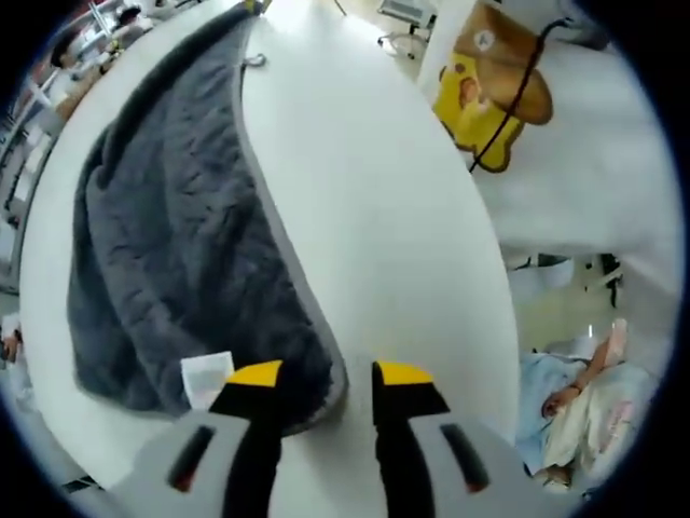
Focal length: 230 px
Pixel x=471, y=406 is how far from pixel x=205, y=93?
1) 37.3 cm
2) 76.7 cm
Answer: 1
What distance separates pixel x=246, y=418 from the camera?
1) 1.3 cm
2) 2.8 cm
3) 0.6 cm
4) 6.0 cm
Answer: 4
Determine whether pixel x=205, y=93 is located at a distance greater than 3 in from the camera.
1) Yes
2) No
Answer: 1
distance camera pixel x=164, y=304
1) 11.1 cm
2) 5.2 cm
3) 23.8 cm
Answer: 1
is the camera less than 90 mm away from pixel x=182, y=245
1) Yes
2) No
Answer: 2
